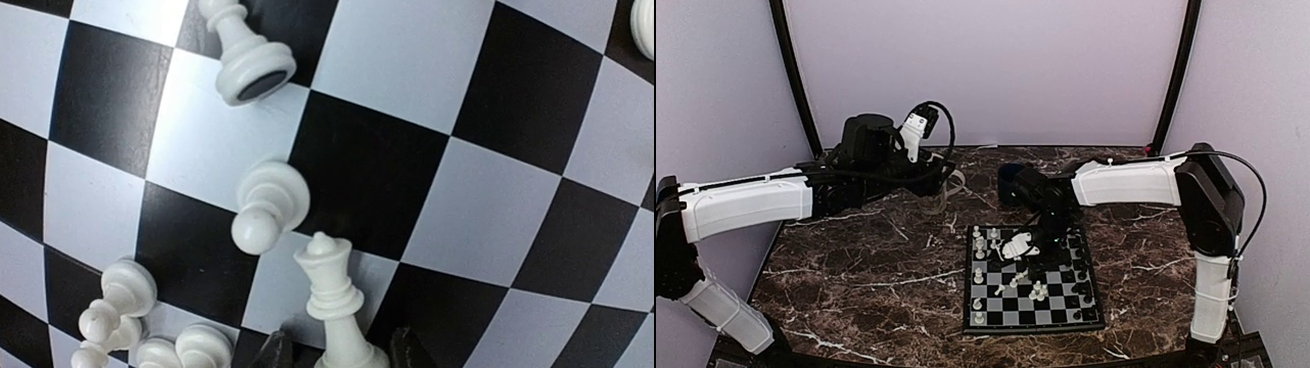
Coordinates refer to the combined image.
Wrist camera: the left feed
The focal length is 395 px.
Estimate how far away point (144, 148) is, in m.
0.084
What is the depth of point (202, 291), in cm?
9.2
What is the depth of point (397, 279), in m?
0.090
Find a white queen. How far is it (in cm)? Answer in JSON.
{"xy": [337, 320], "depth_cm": 8.1}
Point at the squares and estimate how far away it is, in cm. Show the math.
Position in the image: (397, 44)
Opposite edges: (333, 18), (474, 65)
Span in pixels = √((474 − 333)² + (65 − 18)²) = 149 px
Real span ≈ 3.1 cm
Depth = focal length × real span / span in pixels = 395 × 3.1 / 149 = 8.2 cm
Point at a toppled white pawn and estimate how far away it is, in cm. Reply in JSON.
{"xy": [249, 55], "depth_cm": 6.6}
